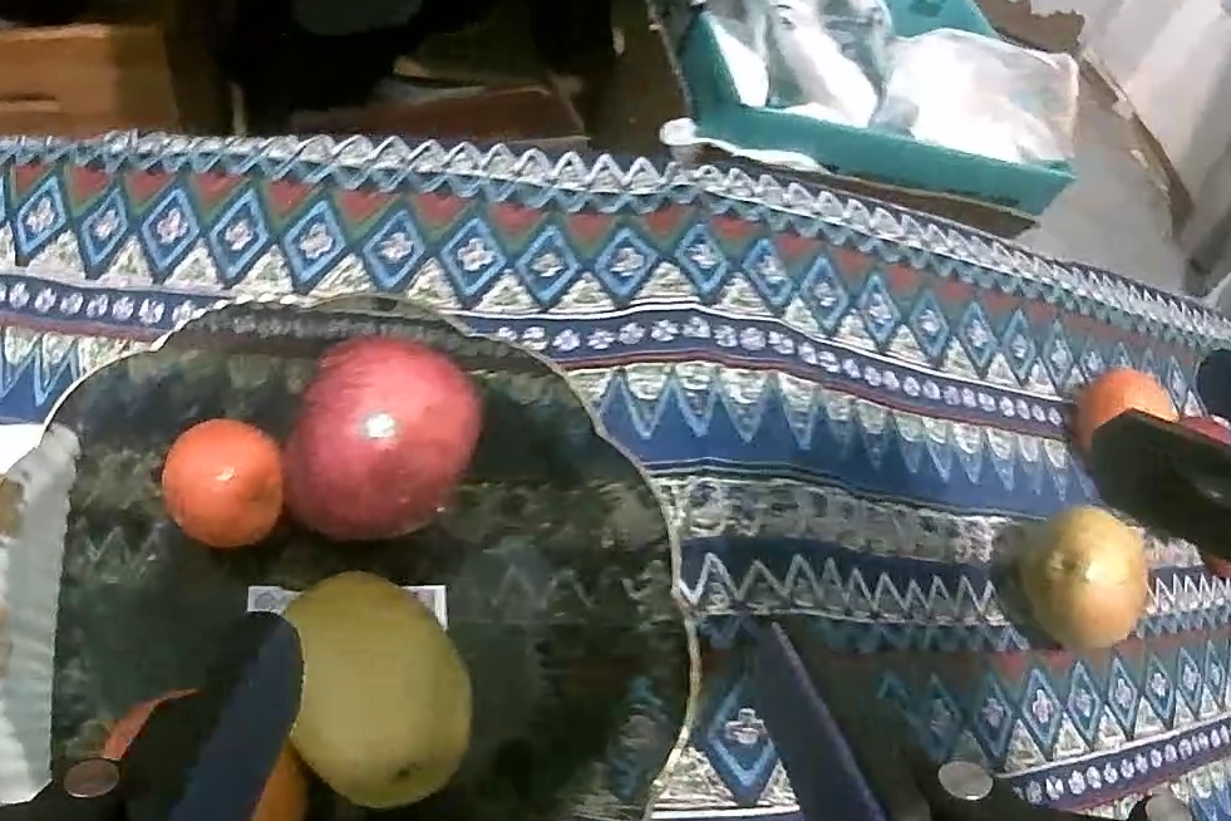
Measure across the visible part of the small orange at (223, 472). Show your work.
Real size ≈ 4.5 cm
Edges: (223, 419), (223, 549)
Size in the image = 549 - 419 = 130 px
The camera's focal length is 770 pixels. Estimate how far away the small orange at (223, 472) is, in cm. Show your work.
Distance from the camera = focal length * real size / size in the image = 770 * 4.5 / 130 = 26.7 cm
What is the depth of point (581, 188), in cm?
36.4
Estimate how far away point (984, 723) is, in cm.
27.5
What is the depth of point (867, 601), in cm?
28.5
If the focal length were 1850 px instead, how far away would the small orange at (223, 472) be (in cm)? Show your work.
Distance from the camera = focal length * real size / size in the image = 1850 * 4.5 / 130 = 64.0 cm
